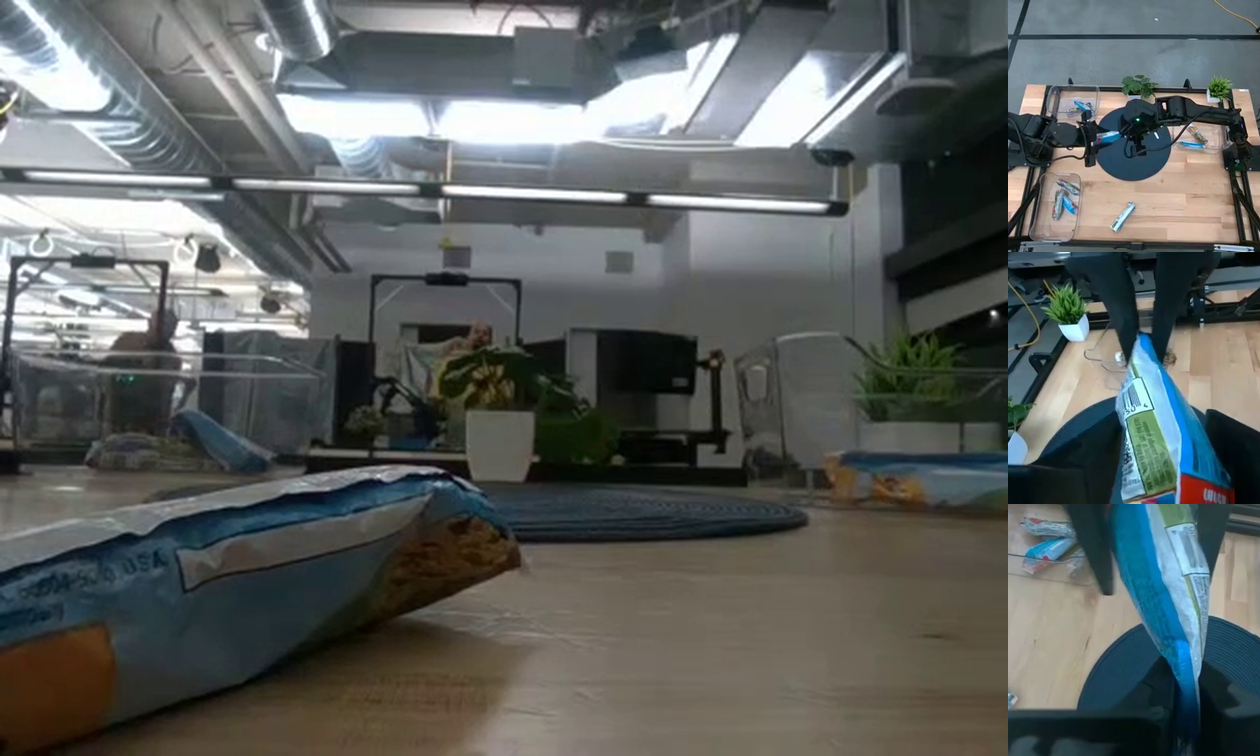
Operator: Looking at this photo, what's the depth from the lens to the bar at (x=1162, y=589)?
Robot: Approximately 8.8 cm.
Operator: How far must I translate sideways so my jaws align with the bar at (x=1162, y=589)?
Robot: Roughly 0.8 cm to the left.
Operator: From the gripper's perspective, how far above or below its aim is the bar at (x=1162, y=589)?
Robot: Moving 3.7 cm up aligns it.
